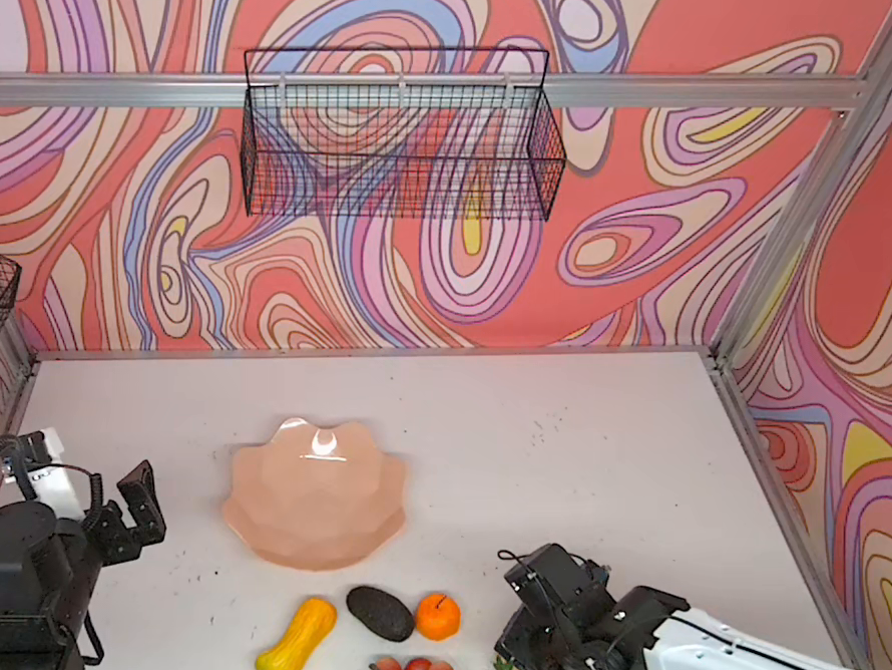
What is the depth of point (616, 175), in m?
1.04
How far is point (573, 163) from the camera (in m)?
1.04
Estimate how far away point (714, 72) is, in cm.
94.1
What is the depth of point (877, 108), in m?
0.93
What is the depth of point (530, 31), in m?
0.91
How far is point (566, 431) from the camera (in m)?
1.14
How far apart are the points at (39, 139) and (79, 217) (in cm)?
12.3
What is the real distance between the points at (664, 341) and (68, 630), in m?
1.10
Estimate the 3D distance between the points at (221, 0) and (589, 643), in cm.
81.5
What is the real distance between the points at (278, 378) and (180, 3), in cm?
57.5
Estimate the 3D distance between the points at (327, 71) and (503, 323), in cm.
50.3
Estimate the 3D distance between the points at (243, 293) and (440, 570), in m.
0.54
